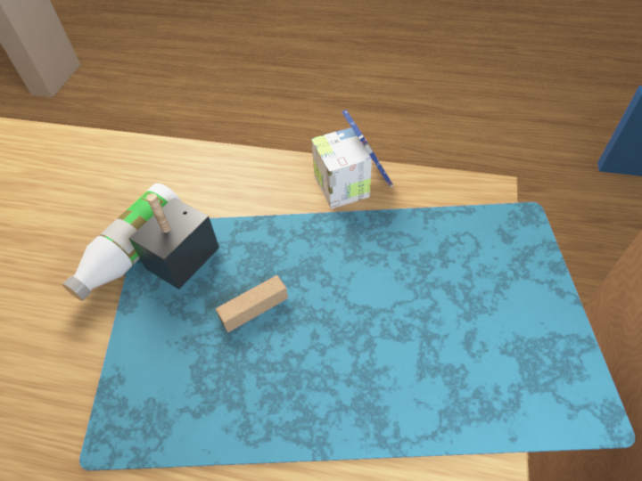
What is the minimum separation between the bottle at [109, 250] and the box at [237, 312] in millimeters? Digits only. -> 131
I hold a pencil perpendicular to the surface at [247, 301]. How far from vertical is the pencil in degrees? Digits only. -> 0
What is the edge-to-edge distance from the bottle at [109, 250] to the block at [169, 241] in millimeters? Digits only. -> 4
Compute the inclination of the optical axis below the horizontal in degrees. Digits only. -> 52
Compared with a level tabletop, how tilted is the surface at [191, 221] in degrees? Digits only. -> 0
